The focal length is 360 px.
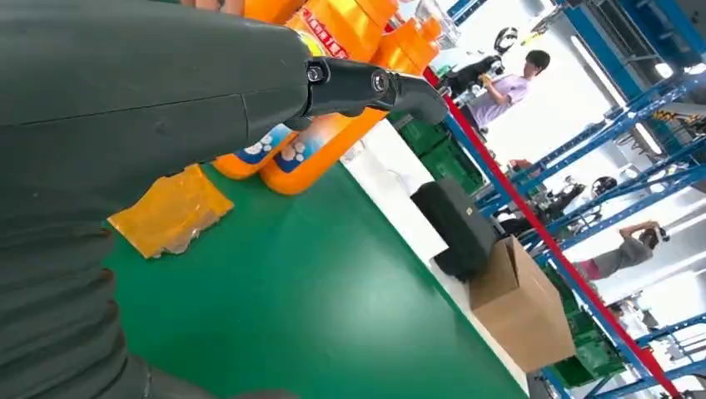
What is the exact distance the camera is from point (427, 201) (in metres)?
0.752

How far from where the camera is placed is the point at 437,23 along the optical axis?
1.226 feet

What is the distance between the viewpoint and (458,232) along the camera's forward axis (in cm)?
73.8

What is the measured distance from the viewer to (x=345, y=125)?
1.313ft
